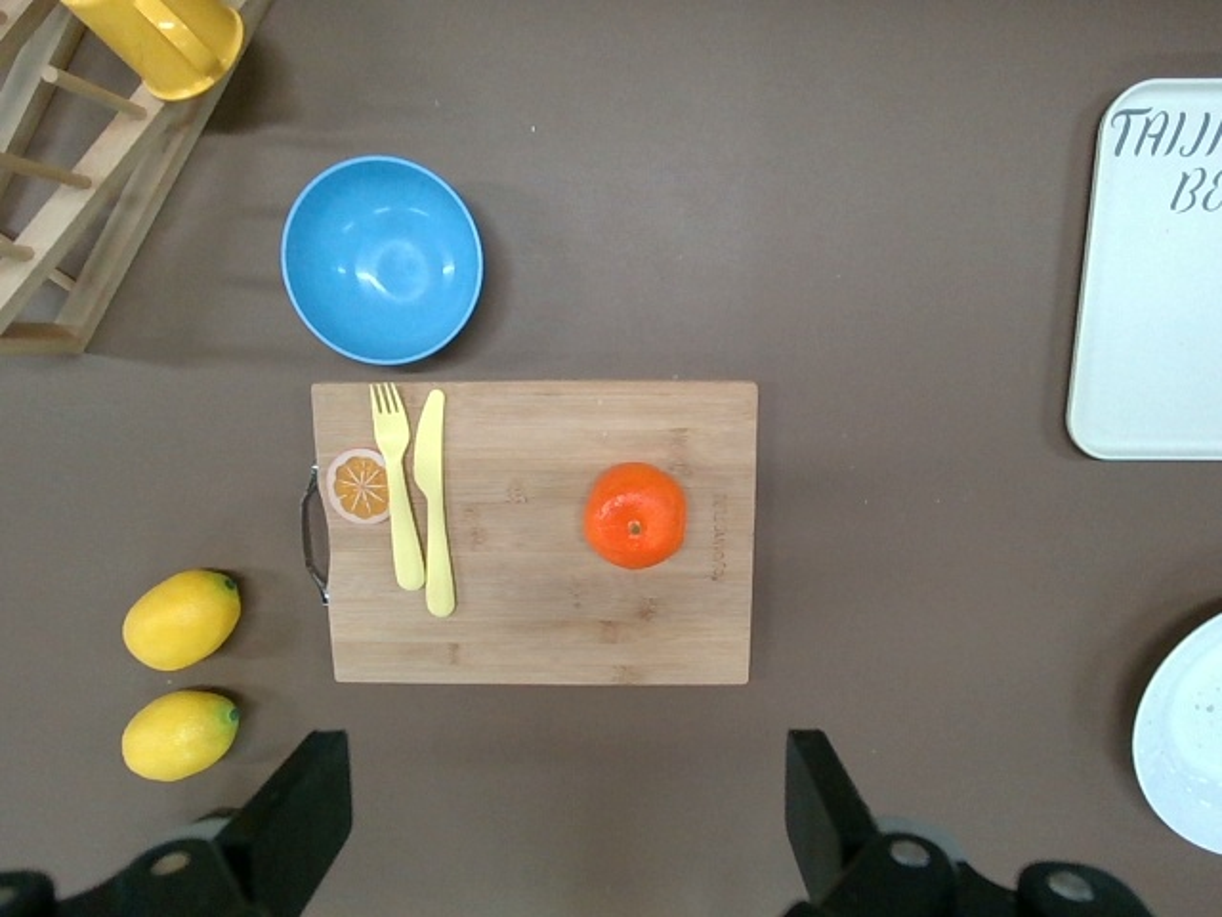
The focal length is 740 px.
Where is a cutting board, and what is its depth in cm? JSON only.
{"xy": [545, 616], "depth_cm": 57.6}
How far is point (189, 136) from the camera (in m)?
0.52
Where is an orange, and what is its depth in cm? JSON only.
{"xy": [638, 505], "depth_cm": 49.7}
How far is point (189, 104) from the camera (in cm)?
50.0
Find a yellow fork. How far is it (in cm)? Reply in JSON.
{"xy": [392, 430], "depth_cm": 54.6}
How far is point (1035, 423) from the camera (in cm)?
55.6
